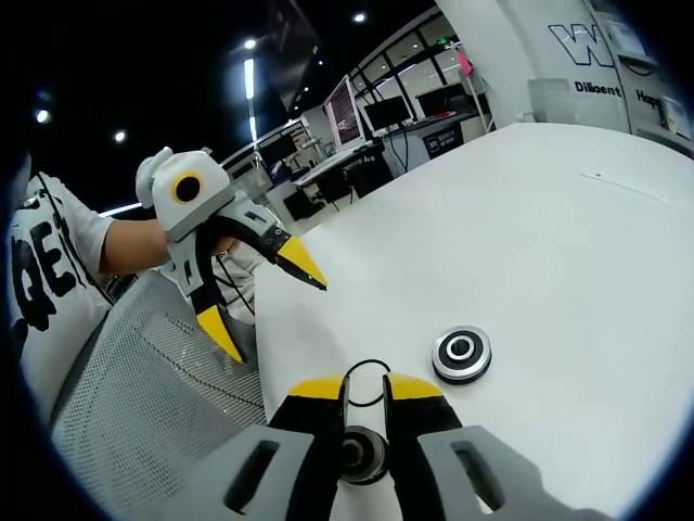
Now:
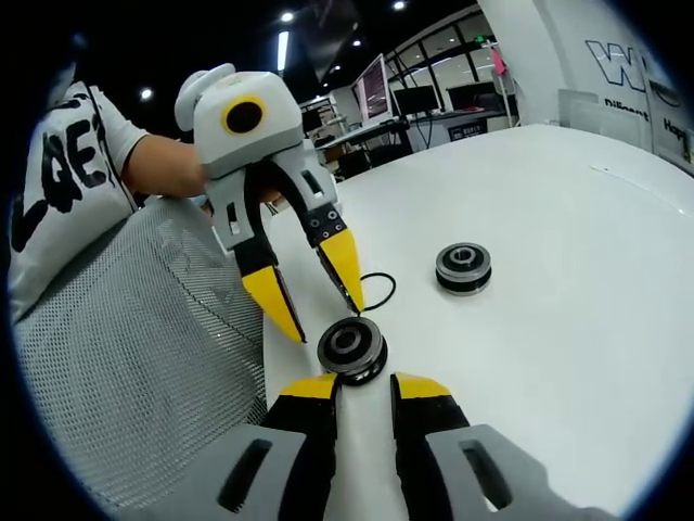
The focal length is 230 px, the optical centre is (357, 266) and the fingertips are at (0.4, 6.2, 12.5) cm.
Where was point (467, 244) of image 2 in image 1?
[463, 329]
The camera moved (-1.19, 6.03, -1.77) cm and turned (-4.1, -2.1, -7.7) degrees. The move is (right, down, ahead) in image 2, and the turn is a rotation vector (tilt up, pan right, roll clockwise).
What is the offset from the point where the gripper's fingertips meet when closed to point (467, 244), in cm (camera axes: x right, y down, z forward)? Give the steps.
In image 1: (463, 329)
Lens distortion: too large to triangulate
Depth by eye ≈ 16.4 cm
Right of the camera ≈ 8.6 cm
Down from the camera ≈ -1.7 cm
From the fingertips = (right, down, depth) − fingertips = (8.6, -1.7, 16.4) − (0.4, 6.2, 12.5) = (8.2, -7.9, 3.9) cm
Would closing now pinch that exact spot? no
